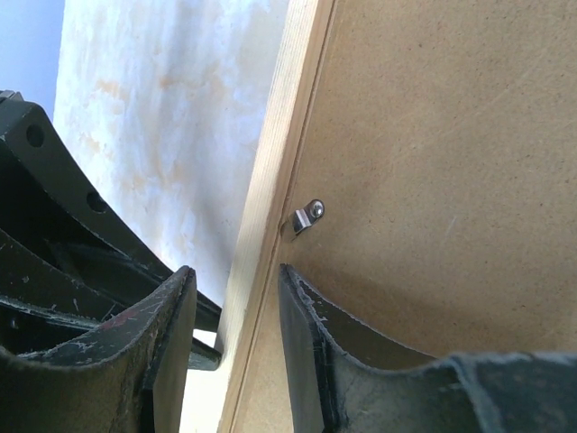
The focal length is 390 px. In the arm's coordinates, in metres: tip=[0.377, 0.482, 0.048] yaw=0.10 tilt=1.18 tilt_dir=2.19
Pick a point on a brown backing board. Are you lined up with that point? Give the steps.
Brown backing board: pixel (463, 161)
Spot straight below the gripper: (255, 271)
Error right in the image ~ 0.075 m
Error up in the image ~ 0.034 m
Image right, in the arm's axes = (cos(yaw), sin(yaw)) = (cos(0.10), sin(0.10)) = (0.995, 0.100)
Image up, in the arm's axes = (-sin(yaw), cos(yaw)) = (-0.100, 0.995)
Move = error right * image right + error up * image up = 0.075 * (0.995, 0.100) + 0.034 * (-0.100, 0.995) = (0.071, 0.041) m
Goal = tip + move = (0.377, 0.482) + (0.071, 0.041) = (0.448, 0.523) m
Length of the move = sqrt(0.071**2 + 0.041**2) = 0.082 m
Lined up (within 0.02 m)? 0.082 >= 0.02, so no
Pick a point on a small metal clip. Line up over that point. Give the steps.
Small metal clip: pixel (307, 216)
Spot straight below the gripper: (255, 271)
Error right in the image ~ 0.020 m
Error up in the image ~ 0.022 m
Image right, in the arm's axes = (cos(yaw), sin(yaw)) = (cos(0.10), sin(0.10)) = (0.995, 0.100)
Image up, in the arm's axes = (-sin(yaw), cos(yaw)) = (-0.100, 0.995)
Move = error right * image right + error up * image up = 0.020 * (0.995, 0.100) + 0.022 * (-0.100, 0.995) = (0.018, 0.024) m
Goal = tip + move = (0.377, 0.482) + (0.018, 0.024) = (0.395, 0.506) m
Length of the move = sqrt(0.018**2 + 0.024**2) = 0.030 m
Lined up already (within 0.02 m)? 0.030 >= 0.02, so no
